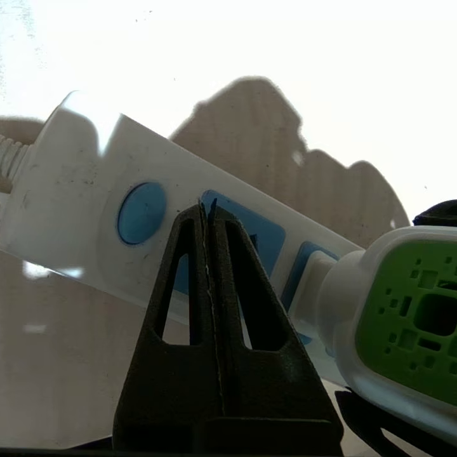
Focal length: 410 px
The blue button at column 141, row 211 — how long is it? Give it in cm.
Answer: Somewhere around 2.3 cm.
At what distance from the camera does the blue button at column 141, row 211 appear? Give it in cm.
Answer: Looks like 14.5 cm.
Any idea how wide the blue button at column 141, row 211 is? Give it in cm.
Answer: It's about 1.5 cm across.
